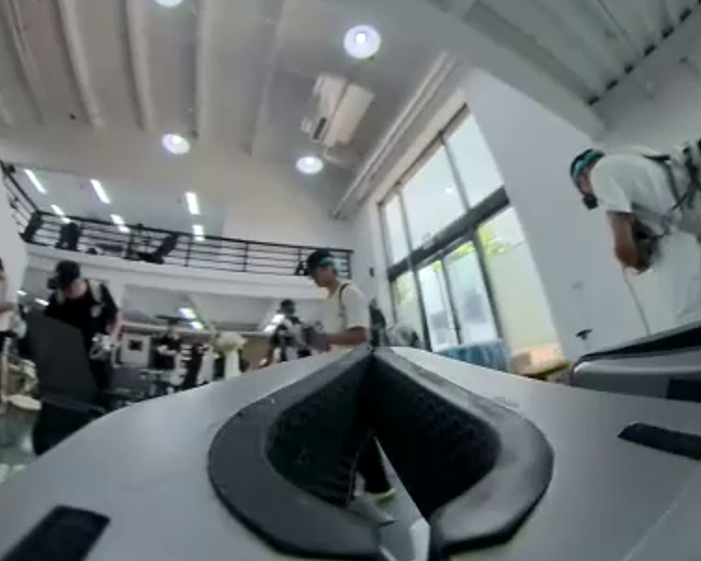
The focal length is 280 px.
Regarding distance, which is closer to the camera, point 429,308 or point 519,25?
point 519,25

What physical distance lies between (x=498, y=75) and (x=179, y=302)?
7.00 m

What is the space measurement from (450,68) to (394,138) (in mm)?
1724

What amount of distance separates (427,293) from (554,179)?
2957 mm

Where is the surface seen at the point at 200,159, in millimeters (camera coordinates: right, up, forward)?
(-3678, 2763, 5939)

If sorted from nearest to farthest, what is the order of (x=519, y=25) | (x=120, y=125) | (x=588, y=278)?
(x=519, y=25) → (x=588, y=278) → (x=120, y=125)

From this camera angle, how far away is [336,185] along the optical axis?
24.016 ft

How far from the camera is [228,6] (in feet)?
10.08

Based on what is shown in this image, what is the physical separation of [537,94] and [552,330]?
8.019 ft

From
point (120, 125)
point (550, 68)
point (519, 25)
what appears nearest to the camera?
point (519, 25)

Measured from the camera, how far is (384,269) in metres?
6.08

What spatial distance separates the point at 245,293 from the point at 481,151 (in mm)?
5247

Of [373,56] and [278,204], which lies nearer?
[373,56]

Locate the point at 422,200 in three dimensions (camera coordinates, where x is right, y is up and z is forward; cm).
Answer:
(135.6, 147.6, 503.5)

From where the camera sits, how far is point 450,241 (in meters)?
4.26

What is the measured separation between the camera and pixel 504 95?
2700 mm

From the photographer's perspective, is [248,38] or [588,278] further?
[248,38]

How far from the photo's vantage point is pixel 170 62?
3.99 meters

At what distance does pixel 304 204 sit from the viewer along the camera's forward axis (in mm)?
6884

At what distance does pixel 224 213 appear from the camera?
6049mm

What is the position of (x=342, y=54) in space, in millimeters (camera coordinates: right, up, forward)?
(-189, 3929, 3948)

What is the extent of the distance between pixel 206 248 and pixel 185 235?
0.56m

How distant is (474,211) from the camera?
3.69 m
